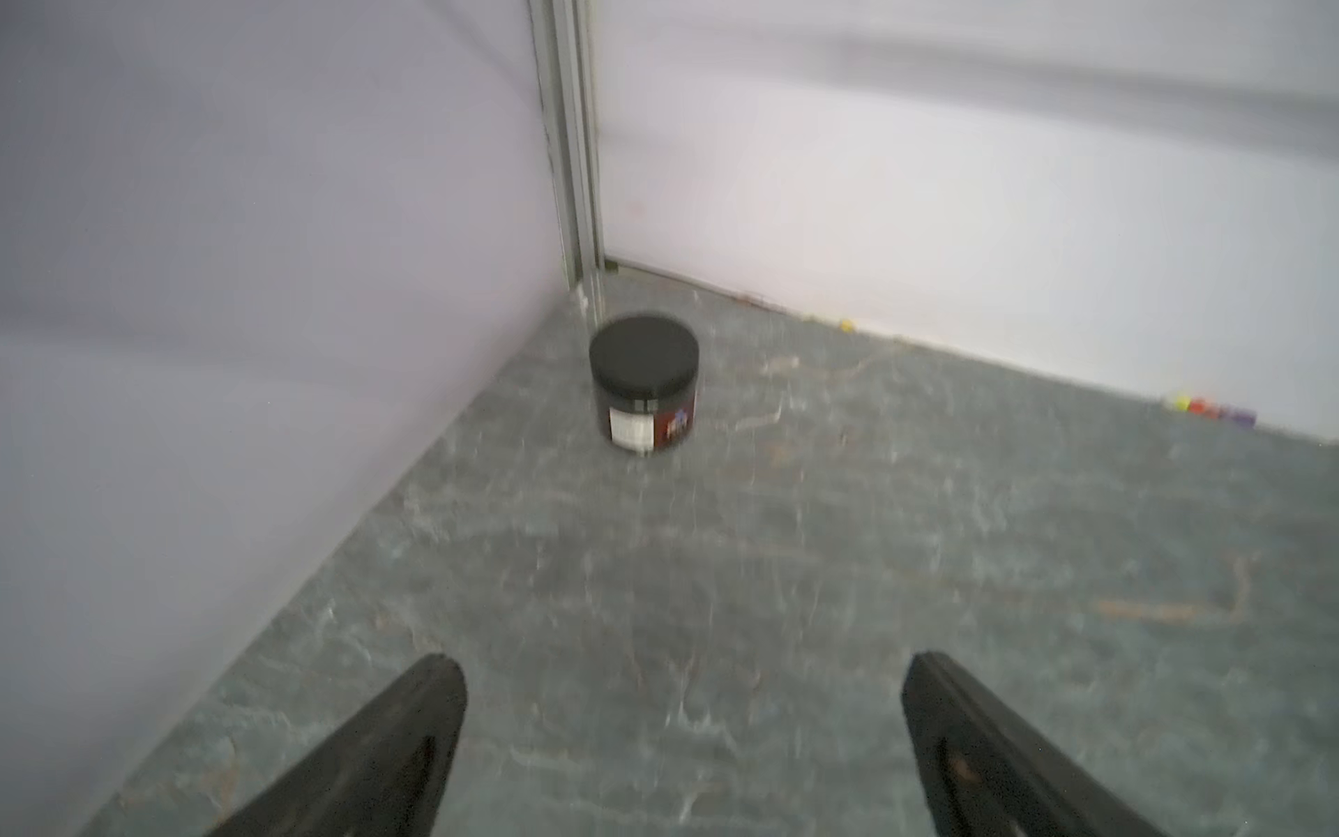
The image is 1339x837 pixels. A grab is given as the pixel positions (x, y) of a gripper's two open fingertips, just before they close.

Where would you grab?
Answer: [[577, 387], [711, 386]]

